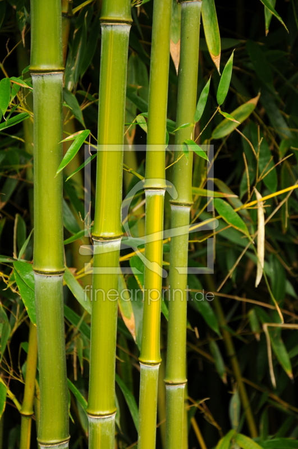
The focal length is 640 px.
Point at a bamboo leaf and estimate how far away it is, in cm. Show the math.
Pixel: (260, 239)
Edge pixels: (256, 188), (257, 286)
Apparent span = √((257 - 256)² + (286 - 188)²) = 98 px
True span ≈ 13.9 cm
Distance from the camera = focal length × true span / apparent span = 640 × 13.9 / 98 = 90.8 cm
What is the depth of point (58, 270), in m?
0.78
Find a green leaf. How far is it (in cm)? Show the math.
Pixel: (26, 287)
Edge pixels: (20, 261), (33, 324)
Apparent span = √((33 - 20)² + (324 - 261)²) = 64 px
True span ≈ 8.5 cm
Distance from the camera = focal length × true span / apparent span = 640 × 8.5 / 64 = 85.0 cm
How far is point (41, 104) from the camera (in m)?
0.75
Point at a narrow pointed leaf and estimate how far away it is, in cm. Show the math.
Pixel: (225, 81)
Edge pixels: (219, 105), (233, 51)
Apparent span = √((233 - 219)² + (105 - 51)²) = 56 px
True span ≈ 6.8 cm
Distance from the camera = focal length × true span / apparent span = 640 × 6.8 / 56 = 77.7 cm
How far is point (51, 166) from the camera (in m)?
0.76
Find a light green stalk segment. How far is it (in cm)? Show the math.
Pixel: (111, 131)
Edge pixels: (106, 237), (114, 25)
Apparent span = √((114 - 106)² + (237 - 25)²) = 212 px
True span ≈ 25.1 cm
Distance from the camera = focal length × true span / apparent span = 640 × 25.1 / 212 = 75.8 cm
